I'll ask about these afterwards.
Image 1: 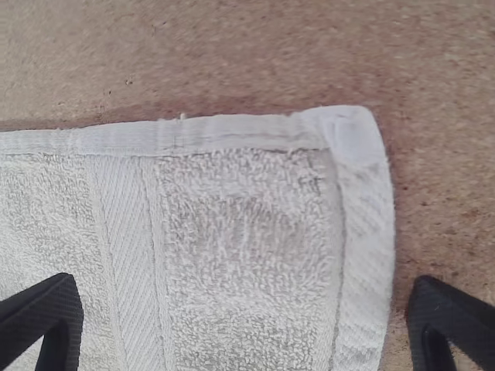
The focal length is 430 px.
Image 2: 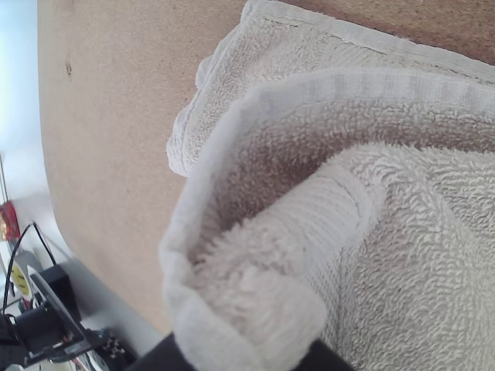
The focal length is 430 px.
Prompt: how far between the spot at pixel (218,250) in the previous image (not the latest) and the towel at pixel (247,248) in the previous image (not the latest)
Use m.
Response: Roughly 0.009 m.

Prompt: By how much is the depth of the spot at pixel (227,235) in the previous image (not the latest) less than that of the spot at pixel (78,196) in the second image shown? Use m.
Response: 0.341 m.

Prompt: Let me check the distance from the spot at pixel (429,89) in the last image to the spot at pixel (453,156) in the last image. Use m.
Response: Roughly 0.027 m.

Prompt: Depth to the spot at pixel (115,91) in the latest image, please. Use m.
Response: Roughly 0.328 m.

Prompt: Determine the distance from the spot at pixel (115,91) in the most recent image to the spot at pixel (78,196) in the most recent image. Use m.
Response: Roughly 0.182 m.

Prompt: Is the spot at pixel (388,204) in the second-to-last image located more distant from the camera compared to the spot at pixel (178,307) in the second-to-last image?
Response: No.

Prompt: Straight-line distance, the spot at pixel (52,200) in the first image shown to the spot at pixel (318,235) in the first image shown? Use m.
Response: Roughly 0.097 m.

